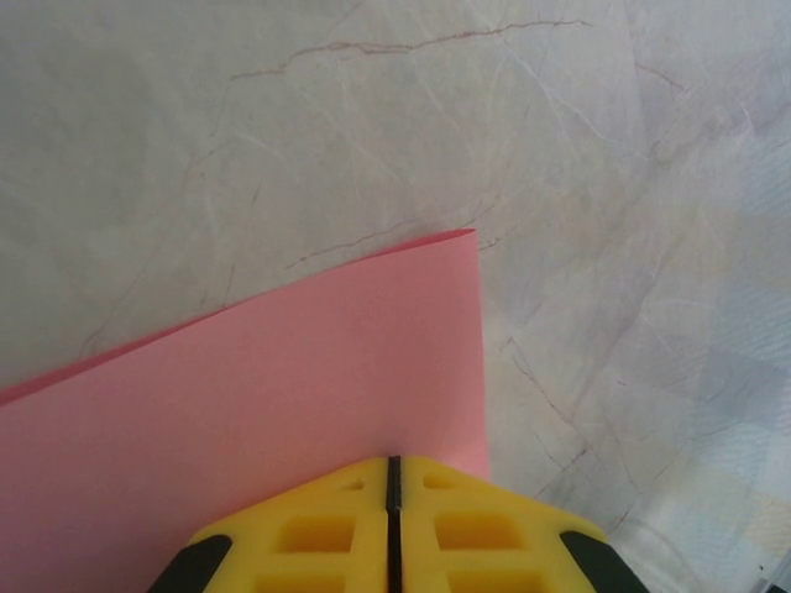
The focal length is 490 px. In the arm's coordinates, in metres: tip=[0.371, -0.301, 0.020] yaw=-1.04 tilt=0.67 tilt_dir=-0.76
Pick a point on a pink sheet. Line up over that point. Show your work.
Pink sheet: at (130, 447)
Spot straight below the gripper: (389, 479)
Gap right in the picture ≈ -0.042 m
Gap up in the picture ≈ 0.026 m
Picture right, in the arm's axes = (cos(yaw), sin(yaw)) = (cos(-1.04), sin(-1.04)) = (0.506, -0.862)
Picture up, in the arm's axes = (-sin(yaw), cos(yaw)) = (0.862, 0.506)
Move = gap right × picture right + gap up × picture up = -0.042 × (0.506, -0.862) + 0.026 × (0.862, 0.506) = (0.001, 0.049) m
Target = tip + move = (0.371, -0.301) + (0.001, 0.049) = (0.372, -0.252) m
Length of the move = √(0.001² + 0.049²) = 0.049 m
Lined up before the move (within 0.02 m)? 0.049 ≥ 0.02, so no
